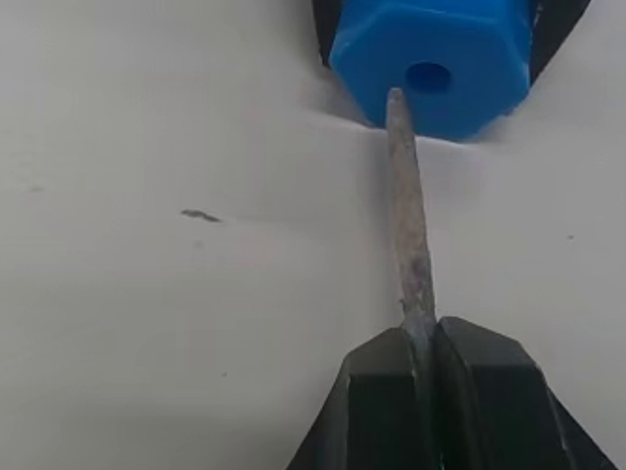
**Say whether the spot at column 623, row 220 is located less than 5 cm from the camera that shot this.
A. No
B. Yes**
A

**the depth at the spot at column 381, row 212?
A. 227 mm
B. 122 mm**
B

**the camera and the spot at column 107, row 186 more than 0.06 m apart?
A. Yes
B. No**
A

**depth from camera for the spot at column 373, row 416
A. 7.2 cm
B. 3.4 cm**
A

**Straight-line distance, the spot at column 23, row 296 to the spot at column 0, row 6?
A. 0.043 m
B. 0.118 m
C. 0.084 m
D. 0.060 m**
D

